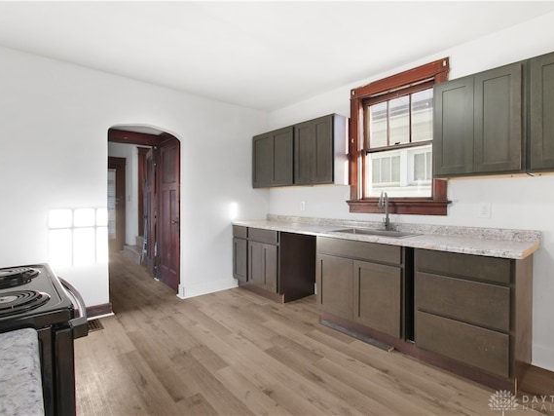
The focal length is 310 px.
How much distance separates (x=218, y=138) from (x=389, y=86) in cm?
228

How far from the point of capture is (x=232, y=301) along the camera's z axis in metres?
3.79

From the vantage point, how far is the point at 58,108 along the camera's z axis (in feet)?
10.2

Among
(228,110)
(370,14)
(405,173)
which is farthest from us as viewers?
(228,110)

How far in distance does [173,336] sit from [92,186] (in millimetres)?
1769

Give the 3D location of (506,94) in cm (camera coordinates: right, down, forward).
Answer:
(162, -79, 213)

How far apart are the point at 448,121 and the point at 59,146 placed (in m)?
3.58

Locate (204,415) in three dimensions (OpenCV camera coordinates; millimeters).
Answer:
(-422, 1220, 1831)

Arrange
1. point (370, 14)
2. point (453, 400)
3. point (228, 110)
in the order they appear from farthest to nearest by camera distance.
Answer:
point (228, 110), point (370, 14), point (453, 400)

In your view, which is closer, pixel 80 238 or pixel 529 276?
pixel 529 276

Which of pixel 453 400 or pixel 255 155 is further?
pixel 255 155

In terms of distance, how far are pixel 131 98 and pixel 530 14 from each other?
3.75m

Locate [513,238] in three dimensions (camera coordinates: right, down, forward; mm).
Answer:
(1850, 236, 2363)

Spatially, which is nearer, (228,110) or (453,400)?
(453,400)

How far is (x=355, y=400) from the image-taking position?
192cm

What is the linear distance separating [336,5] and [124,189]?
6922mm

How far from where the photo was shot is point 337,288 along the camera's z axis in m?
2.89

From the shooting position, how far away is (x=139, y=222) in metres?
7.13

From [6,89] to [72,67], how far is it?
0.61 m

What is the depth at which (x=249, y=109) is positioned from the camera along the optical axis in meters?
4.63

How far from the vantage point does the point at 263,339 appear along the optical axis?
2.76 metres

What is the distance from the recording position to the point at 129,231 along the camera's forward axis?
749 cm

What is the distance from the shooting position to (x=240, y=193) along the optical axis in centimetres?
450
